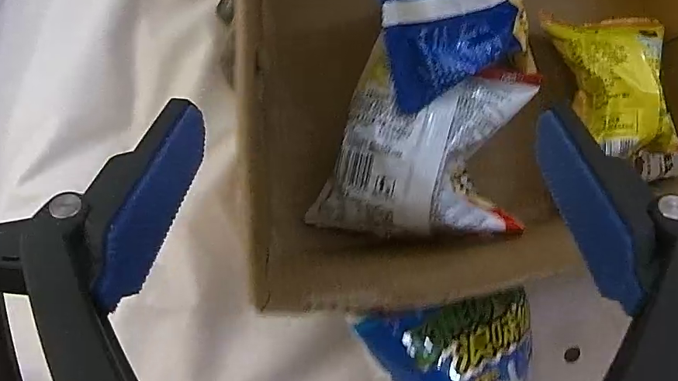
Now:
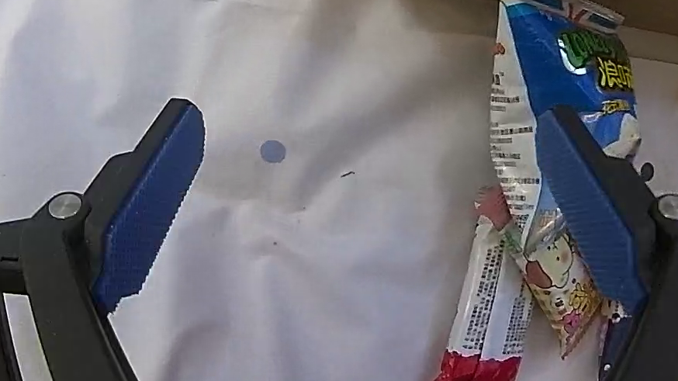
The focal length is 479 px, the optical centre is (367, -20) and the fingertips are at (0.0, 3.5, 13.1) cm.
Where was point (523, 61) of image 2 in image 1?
[380, 360]
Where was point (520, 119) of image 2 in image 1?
out of view
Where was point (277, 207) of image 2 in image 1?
out of view
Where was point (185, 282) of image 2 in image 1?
out of view
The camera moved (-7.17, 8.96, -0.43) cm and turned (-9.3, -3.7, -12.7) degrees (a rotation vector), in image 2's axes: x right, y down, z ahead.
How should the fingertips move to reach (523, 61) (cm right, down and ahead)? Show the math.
Same point in image 1: (380, 360)
Lens distortion: too large to triangulate
Depth by eye ≈ 16.6 cm
Right of the camera ≈ 5.7 cm
Down from the camera ≈ 3.0 cm
Offset = (right, down, depth) − fingertips = (5.7, 3.0, 16.6) − (0.0, 3.5, 13.1) = (5.7, -0.5, 3.5) cm
Between the fingers? no
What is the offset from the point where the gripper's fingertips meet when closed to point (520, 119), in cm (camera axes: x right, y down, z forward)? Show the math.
Same point in image 1: out of view, so can't triangulate
Depth by eye ≈ 17.0 cm
Right of the camera ≈ 5.8 cm
Down from the camera ≈ 5.3 cm
Offset = (right, down, depth) − fingertips = (5.8, 5.3, 17.0) − (0.0, 3.5, 13.1) = (5.8, 1.8, 3.9) cm
Between the fingers? no
